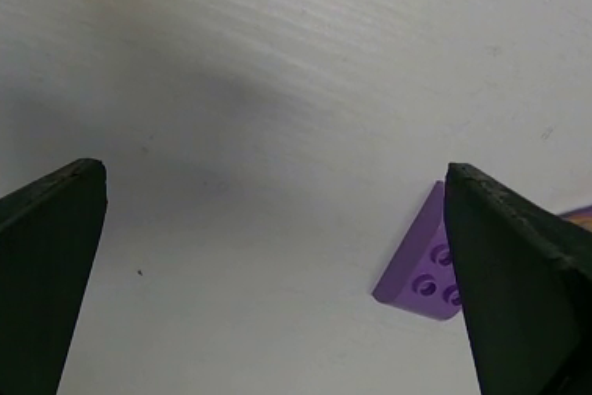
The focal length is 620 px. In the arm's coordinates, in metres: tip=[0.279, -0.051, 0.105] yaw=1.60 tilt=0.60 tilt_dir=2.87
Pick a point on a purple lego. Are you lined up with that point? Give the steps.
Purple lego: at (418, 279)
Where the gripper would land if lowered straight down: (233, 76)
Gap right in the picture ≈ 0.073 m
Gap up in the picture ≈ -0.088 m
Picture right, in the arm's axes = (cos(yaw), sin(yaw)) = (cos(1.60), sin(1.60)) = (-0.029, 1.000)
Picture up, in the arm's axes = (-sin(yaw), cos(yaw)) = (-1.000, -0.029)
Move = gap right × picture right + gap up × picture up = 0.073 × (-0.029, 1.000) + (-0.088) × (-1.000, -0.029) = (0.086, 0.076) m
Target = tip + move = (0.279, -0.051) + (0.086, 0.076) = (0.365, 0.025) m
Distance to move = √(0.086² + 0.076²) = 0.115 m
Lined up (within 0.02 m)? 0.115 ≥ 0.02, so no
